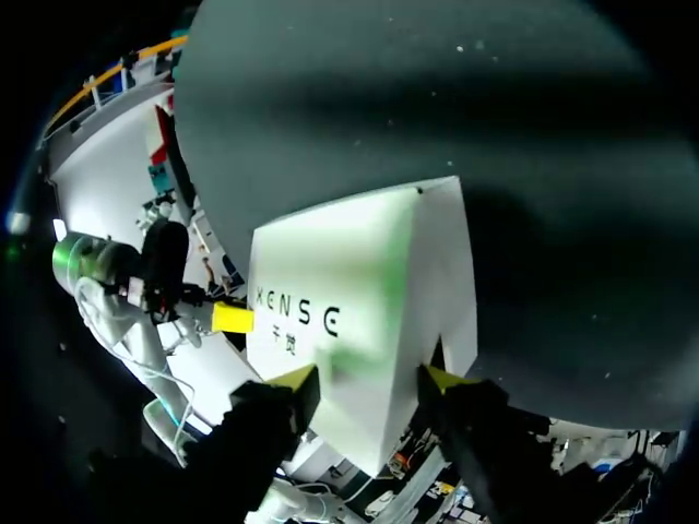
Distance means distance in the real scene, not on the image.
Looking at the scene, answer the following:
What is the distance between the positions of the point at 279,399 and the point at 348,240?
0.073 m

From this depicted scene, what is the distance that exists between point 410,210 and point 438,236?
0.021 m

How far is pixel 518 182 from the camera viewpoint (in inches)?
3.28

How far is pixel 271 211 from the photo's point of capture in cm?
26.1

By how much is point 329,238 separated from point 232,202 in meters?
0.340

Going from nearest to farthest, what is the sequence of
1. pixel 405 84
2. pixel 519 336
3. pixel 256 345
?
1. pixel 405 84
2. pixel 519 336
3. pixel 256 345

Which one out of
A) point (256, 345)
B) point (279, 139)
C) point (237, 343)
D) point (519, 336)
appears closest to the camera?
point (519, 336)

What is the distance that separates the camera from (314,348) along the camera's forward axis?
0.405 ft

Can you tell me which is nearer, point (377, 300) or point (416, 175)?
point (377, 300)

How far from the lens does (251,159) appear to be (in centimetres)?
22.3

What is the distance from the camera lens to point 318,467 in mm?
3348

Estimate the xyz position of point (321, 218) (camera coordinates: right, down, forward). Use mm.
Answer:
(-24, -33, 123)

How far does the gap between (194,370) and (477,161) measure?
3424 millimetres

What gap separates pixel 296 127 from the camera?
0.492 feet

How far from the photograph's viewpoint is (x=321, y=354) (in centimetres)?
11.7

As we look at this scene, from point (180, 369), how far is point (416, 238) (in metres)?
3.379

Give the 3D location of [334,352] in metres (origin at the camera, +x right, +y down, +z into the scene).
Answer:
(-0.015, 0.037, 0.109)

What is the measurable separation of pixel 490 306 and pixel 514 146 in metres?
0.100

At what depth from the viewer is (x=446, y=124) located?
0.089m

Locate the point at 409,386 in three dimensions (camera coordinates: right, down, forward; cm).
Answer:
(2.0, 4.9, 9.3)

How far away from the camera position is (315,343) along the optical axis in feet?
0.401

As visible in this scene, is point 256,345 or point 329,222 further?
point 256,345
